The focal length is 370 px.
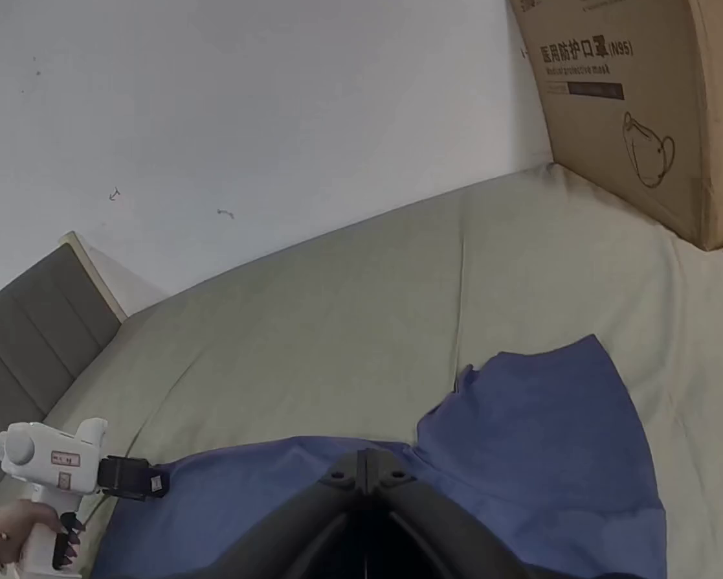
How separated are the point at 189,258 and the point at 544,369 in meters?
1.07

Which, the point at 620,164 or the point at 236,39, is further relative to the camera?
the point at 236,39

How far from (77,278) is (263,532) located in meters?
1.35

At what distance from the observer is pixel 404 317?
0.52 metres

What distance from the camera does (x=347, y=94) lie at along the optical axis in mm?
853

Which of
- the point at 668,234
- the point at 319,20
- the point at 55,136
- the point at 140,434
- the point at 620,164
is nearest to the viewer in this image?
the point at 668,234

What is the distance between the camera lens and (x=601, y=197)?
61.1 cm

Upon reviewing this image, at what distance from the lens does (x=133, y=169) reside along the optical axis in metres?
0.95

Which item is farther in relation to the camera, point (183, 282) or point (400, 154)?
point (183, 282)

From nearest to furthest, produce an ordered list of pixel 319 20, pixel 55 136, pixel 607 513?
pixel 607 513
pixel 319 20
pixel 55 136

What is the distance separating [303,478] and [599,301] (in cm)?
39.2

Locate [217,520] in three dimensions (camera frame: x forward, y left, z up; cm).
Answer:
(31.1, 14.9, -23.7)

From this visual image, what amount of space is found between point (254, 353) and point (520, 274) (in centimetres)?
43.4

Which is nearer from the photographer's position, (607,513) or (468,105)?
(607,513)

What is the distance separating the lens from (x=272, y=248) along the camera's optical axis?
106.5 cm

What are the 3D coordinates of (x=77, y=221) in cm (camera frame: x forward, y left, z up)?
(102.9, 99.6, 24.7)

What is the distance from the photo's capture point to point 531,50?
0.73 meters

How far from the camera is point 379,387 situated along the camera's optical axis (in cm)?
41.0

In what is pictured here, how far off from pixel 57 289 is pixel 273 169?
0.80m

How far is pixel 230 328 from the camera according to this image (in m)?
0.71

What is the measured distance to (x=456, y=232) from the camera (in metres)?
0.70

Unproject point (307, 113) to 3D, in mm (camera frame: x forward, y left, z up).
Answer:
(879, 140, 456)

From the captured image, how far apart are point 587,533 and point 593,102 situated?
719 millimetres
